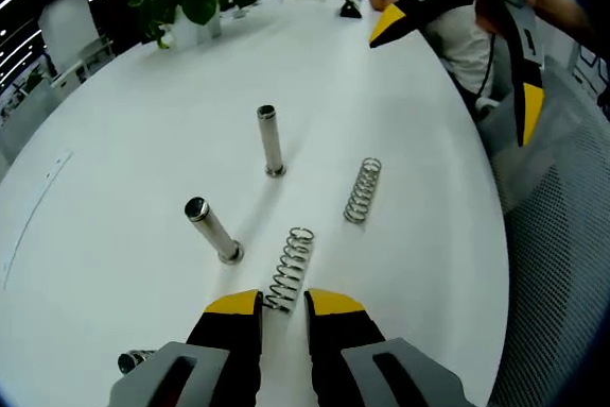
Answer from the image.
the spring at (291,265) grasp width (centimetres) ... 1.8
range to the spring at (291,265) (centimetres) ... 13.7
